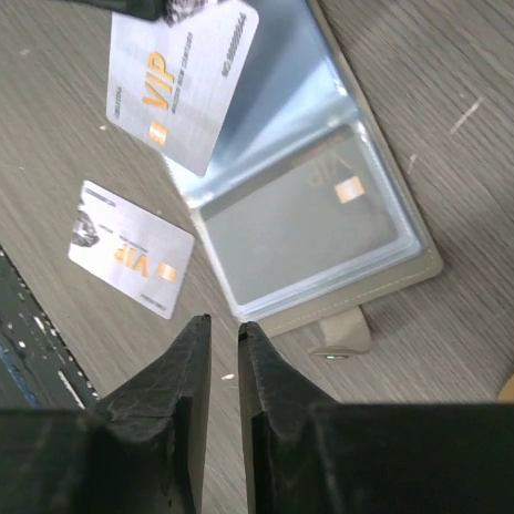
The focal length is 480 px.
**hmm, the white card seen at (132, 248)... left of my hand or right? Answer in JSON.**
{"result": "left"}

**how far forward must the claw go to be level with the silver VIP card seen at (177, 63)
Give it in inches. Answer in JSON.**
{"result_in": 3.4}

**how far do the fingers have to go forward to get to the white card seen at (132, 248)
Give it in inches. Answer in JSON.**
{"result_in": 4.3}

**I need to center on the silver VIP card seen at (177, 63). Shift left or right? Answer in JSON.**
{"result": "left"}

